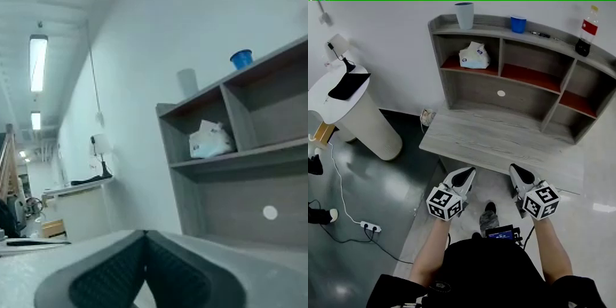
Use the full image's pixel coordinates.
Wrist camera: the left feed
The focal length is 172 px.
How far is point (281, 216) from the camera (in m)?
0.45
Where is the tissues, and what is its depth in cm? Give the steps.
Position in the image: (209, 139)
Edges: (188, 144), (226, 133)
Apparent size = √((226 - 188)² + (144 - 133)²) = 40 px
Actual size ≈ 13.8 cm
Distance from the camera = focal length · actual size / apparent size = 172 · 13.8 / 40 = 59.3 cm
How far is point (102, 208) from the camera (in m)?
1.04
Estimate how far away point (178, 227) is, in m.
0.87
